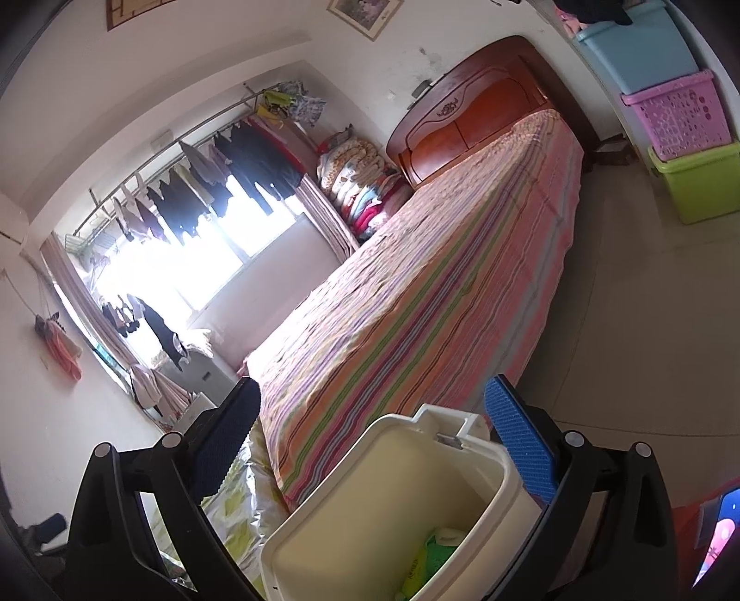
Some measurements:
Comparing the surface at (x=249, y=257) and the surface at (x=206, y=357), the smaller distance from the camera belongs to the surface at (x=206, y=357).
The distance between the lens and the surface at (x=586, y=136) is 3.6 feet.
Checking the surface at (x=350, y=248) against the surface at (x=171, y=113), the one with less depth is the surface at (x=171, y=113).
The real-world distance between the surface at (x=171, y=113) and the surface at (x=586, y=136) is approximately 9.4 feet.
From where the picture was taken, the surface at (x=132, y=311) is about 4.9 feet away.
